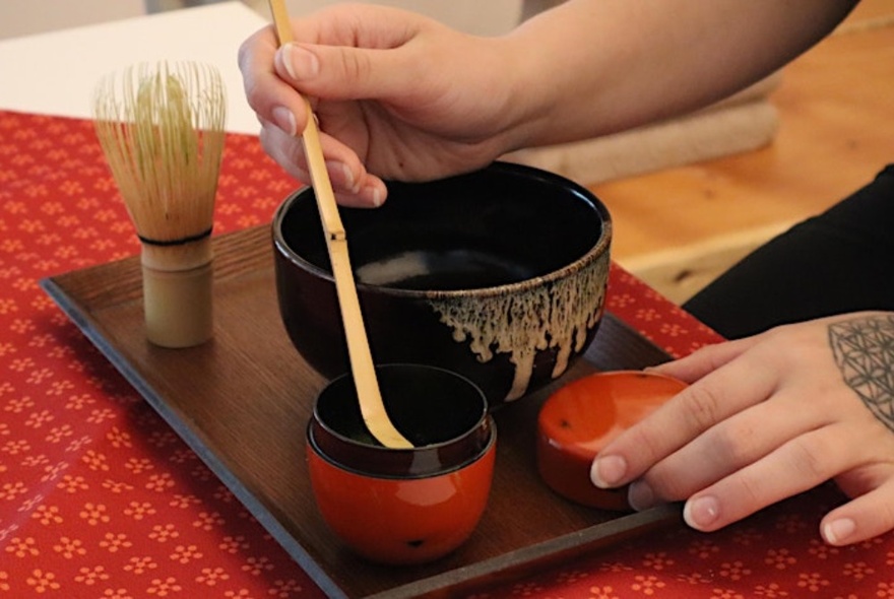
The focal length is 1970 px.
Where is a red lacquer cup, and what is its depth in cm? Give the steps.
Position in the image: (402, 478)
Edge pixels: (356, 551), (453, 375)
Size in the image = sqrt((453 - 356)^2 + (551 - 375)^2) = 201 px
True size: about 6.5 cm
Depth = focal length * true size / size in the image = 1970 * 6.5 / 201 = 63.7 cm
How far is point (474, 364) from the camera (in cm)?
69.7
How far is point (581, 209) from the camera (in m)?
0.767
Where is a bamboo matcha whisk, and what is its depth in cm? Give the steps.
Position in the image: (167, 184)
Edge pixels: (156, 64), (183, 346)
Size in the image = sqrt((183 - 156)^2 + (346 - 64)^2) = 283 px
True size: about 10.9 cm
Depth = focal length * true size / size in the image = 1970 * 10.9 / 283 = 75.9 cm
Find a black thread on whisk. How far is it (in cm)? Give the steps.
Position in the image: (176, 241)
Edge pixels: (140, 241), (210, 234)
Size in the image = sqrt((210 - 140)^2 + (241 - 234)^2) = 70 px
True size: about 2.7 cm
Depth = focal length * true size / size in the image = 1970 * 2.7 / 70 = 76.0 cm
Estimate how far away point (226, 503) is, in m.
0.695
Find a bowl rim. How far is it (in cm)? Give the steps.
Position in the image: (466, 291)
Edge pixels: (280, 255), (610, 234)
Size in the image = sqrt((610 - 280)^2 + (255 - 234)^2) = 331 px
True size: about 11.8 cm
Depth = focal length * true size / size in the image = 1970 * 11.8 / 331 = 70.2 cm
